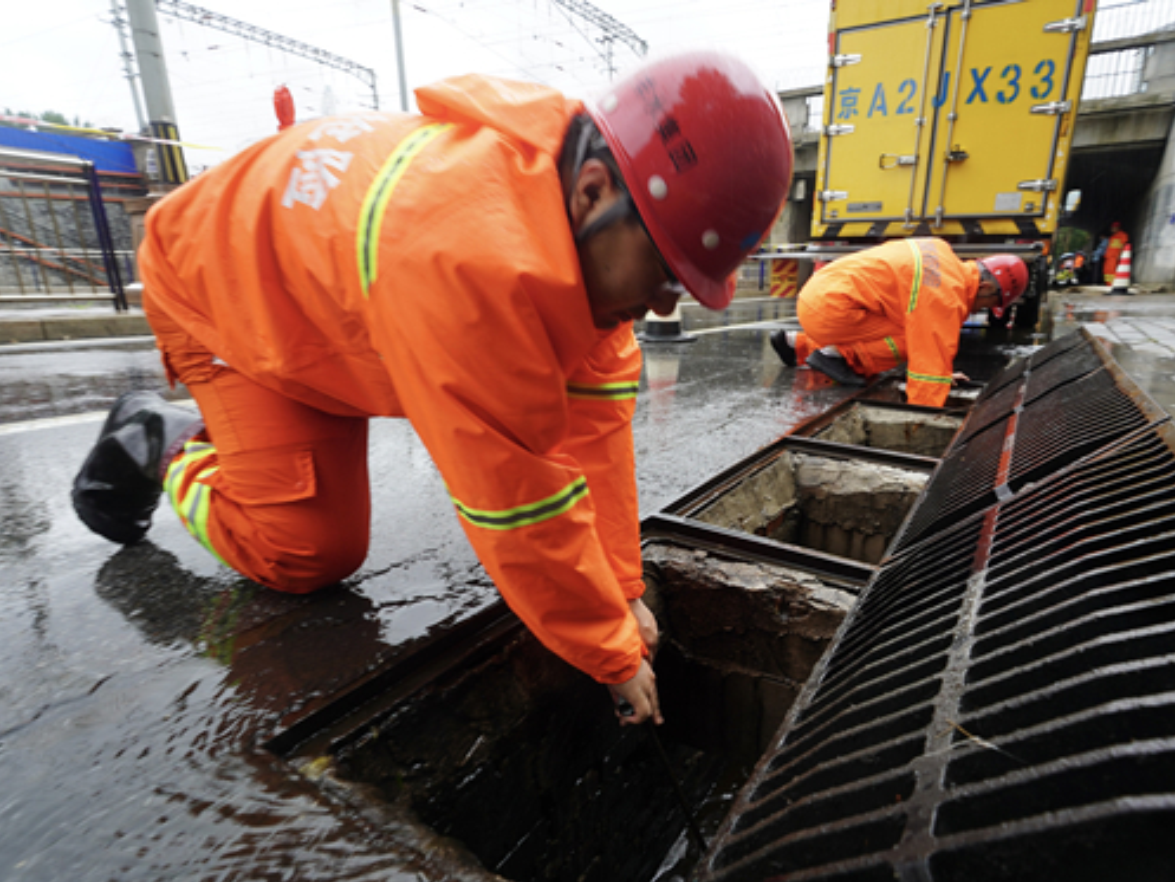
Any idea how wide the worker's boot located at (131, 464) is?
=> ~0.12 metres
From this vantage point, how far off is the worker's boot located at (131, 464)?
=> ~1.26 metres
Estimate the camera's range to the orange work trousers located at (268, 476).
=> ~1.14 metres
